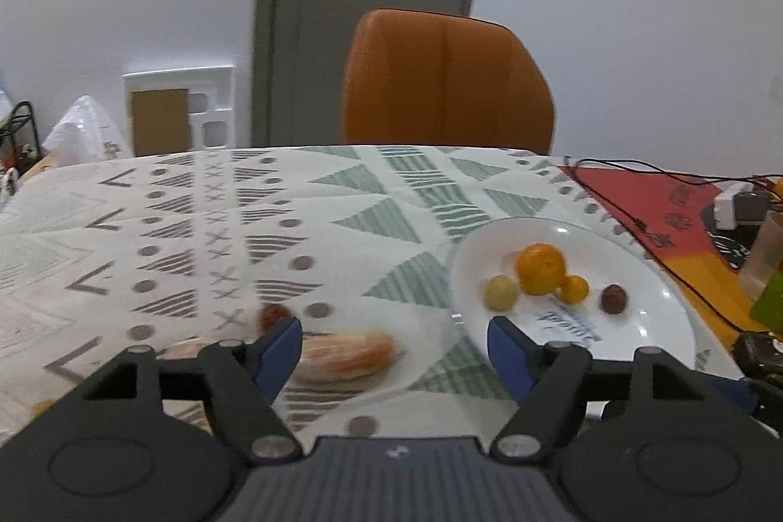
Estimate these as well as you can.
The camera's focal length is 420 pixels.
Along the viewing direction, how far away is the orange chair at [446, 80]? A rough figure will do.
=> Approximately 0.80 metres
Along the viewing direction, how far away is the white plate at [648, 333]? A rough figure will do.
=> Approximately 0.29 metres
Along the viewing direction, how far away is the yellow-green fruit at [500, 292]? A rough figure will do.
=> Approximately 0.30 metres
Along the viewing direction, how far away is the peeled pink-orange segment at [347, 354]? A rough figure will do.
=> Approximately 0.23 metres
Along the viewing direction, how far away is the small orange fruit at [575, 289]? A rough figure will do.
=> Approximately 0.31 metres
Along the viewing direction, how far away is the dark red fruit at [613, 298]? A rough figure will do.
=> Approximately 0.31 metres
